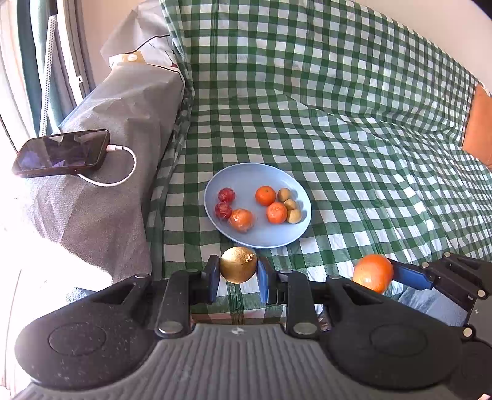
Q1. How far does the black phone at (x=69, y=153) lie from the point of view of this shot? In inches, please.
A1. About 9.1 inches from the camera.

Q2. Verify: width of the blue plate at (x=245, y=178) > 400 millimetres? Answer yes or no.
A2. No.

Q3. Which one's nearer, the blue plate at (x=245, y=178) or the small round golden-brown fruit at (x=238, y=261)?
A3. The small round golden-brown fruit sits closer.

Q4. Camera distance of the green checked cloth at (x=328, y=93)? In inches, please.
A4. Approximately 26.5 inches.

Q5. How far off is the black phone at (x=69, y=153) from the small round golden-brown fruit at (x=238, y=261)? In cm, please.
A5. ~26.3 centimetres

